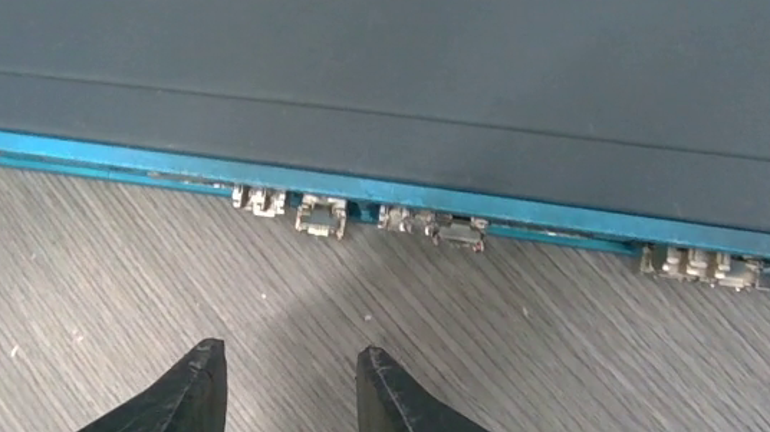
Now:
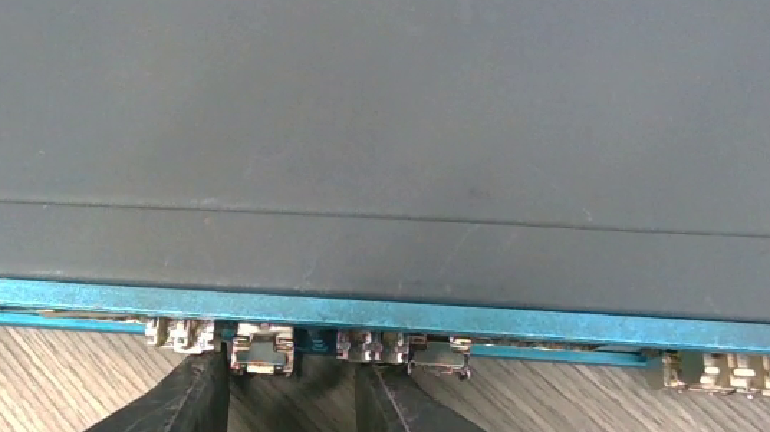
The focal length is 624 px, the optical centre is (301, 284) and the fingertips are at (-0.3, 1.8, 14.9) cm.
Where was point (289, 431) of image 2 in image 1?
[336, 280]
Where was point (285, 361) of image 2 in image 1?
[338, 226]
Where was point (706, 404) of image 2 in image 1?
[681, 289]
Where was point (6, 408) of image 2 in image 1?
[118, 247]
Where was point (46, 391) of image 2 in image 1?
[148, 236]
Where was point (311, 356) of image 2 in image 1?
[358, 224]
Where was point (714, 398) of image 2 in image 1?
[687, 285]
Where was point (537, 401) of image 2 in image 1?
[540, 275]
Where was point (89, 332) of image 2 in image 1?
[183, 192]
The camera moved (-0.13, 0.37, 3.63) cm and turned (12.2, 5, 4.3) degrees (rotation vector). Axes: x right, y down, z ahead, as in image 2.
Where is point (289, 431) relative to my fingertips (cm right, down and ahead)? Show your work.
Match in image 1: (336, 280)
Lens distortion: small, but the point shifts too little to triangulate reliably
Estimated depth: about 15.0 cm
Right of the camera = (x - centre x) * depth / focal length = (289 - 301) * 15.0 / 624 = -0.3 cm
Down from the camera = (y - centre y) * depth / focal length = (431 - 284) * 15.0 / 624 = 3.5 cm
Offset = (right, down, depth) - fingertips = (-0.3, 3.5, 15.0) - (-0.3, 1.8, 14.9) = (0.0, 1.7, 0.1) cm
Between the fingers? maybe
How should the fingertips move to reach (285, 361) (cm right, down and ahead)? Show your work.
Match in image 1: (338, 226)
Lens distortion: small
Corrected for the turn = (338, 226) rotated by (-12.2, -5, -4.3) degrees = (284, 359)
Shift in y = 359 - 361 = -2 px, too small to triangulate
Estimated depth: about 12.9 cm
Right of the camera = (x - centre x) * depth / focal length = (285 - 301) * 12.9 / 624 = -0.3 cm
Down from the camera = (y - centre y) * depth / focal length = (361 - 284) * 12.9 / 624 = 1.6 cm
Offset = (right, down, depth) - fingertips = (-0.3, 1.6, 12.9) - (-0.3, 1.8, 14.9) = (0.0, -0.2, -2.0) cm
Between the fingers? maybe
